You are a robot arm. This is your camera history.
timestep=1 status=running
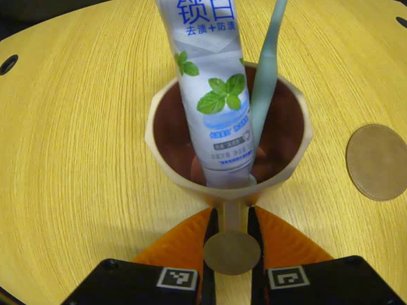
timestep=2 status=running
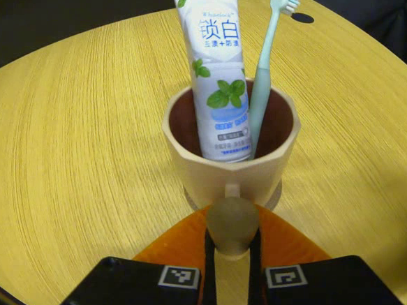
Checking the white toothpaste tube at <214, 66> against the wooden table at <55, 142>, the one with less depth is the white toothpaste tube.
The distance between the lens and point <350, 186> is 265 mm.
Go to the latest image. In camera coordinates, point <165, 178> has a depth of 283 mm.
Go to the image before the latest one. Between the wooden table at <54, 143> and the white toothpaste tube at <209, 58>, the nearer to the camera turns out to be the white toothpaste tube.
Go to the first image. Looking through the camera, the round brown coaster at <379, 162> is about 195 mm away.
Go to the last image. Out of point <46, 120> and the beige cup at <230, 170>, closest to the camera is the beige cup at <230, 170>.
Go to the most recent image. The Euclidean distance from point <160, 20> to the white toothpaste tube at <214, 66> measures 469 mm.
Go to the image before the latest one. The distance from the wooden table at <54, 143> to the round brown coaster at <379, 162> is 392 mm.
